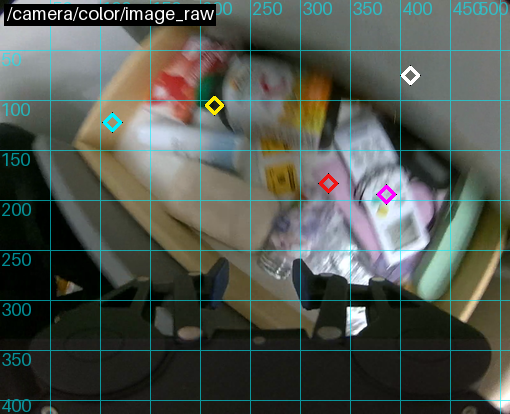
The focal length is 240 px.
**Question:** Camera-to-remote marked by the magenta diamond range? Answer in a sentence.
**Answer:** The distance from the camera to the remote marked by the magenta diamond is 8.3 in.

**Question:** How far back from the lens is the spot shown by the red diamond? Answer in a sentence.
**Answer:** From where the picture was taken, the spot shown by the red diamond is about 9.1 in away.

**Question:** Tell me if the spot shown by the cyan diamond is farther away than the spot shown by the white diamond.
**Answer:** Yes

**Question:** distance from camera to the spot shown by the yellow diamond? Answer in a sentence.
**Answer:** From the viewpoint of this photo, the spot shown by the yellow diamond is 8.7 in away.

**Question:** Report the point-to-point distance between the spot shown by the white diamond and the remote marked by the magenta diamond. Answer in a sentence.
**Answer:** The distance from the spot shown by the white diamond to the remote marked by the magenta diamond is 5.2 in.

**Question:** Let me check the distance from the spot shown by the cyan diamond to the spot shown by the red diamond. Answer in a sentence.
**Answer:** The direct distance between the spot shown by the cyan diamond and the spot shown by the red diamond works out to 10.8 in.

